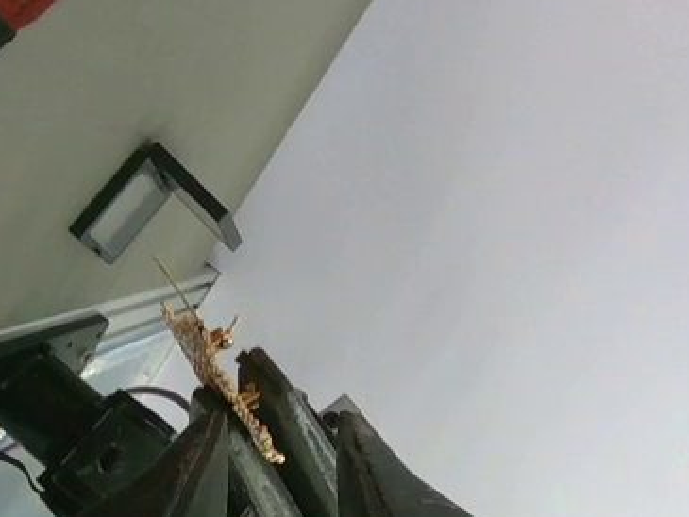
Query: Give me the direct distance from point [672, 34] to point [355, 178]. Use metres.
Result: Roughly 0.29 metres.
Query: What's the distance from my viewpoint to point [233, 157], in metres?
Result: The camera is 0.62 metres from point [233, 157].
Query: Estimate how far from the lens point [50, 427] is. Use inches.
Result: Maybe 18 inches.
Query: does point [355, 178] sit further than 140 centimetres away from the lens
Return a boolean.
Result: false
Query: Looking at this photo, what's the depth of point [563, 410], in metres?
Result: 0.70 metres or so.
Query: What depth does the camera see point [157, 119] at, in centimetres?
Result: 47 centimetres or so.
